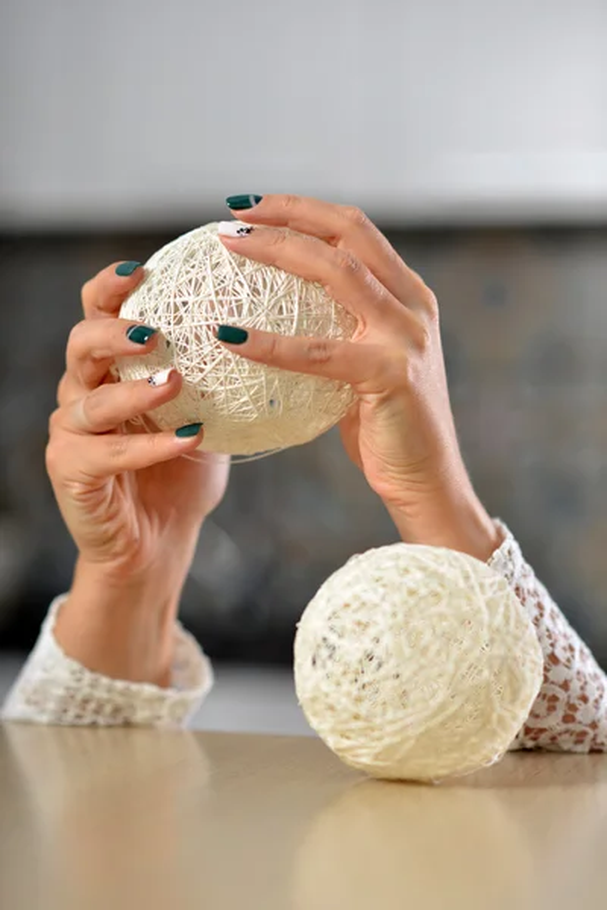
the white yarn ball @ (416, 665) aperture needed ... 0.10 metres
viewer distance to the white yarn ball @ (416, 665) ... 0.71 metres
